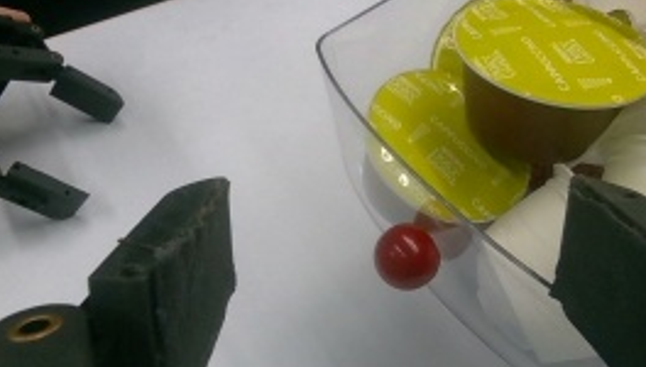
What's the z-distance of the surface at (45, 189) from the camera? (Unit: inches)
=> 11.0 in
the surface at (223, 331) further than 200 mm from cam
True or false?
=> true
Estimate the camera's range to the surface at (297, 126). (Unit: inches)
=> 13.8 in
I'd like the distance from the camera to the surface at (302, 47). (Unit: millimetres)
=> 408 mm
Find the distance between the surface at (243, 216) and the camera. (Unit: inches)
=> 11.9 in
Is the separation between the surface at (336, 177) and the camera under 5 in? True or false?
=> false
